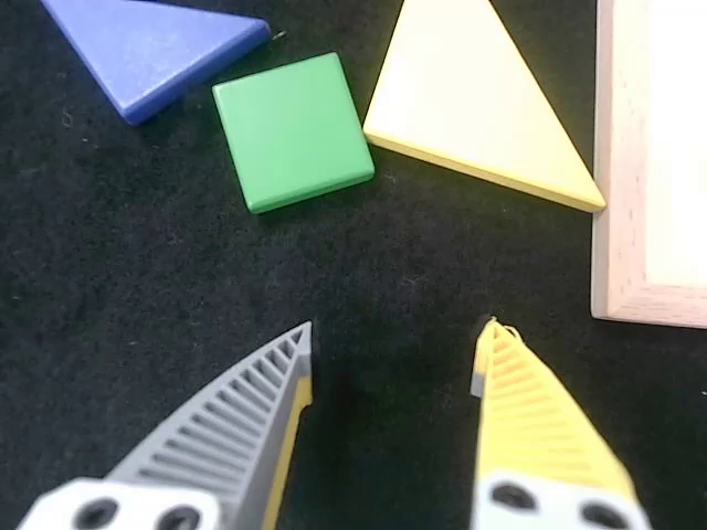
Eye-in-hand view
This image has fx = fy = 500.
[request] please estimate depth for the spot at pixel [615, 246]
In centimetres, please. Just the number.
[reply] 13.4
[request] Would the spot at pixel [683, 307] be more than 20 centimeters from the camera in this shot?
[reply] Nope
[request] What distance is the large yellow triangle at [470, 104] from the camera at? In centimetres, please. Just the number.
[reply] 13.9
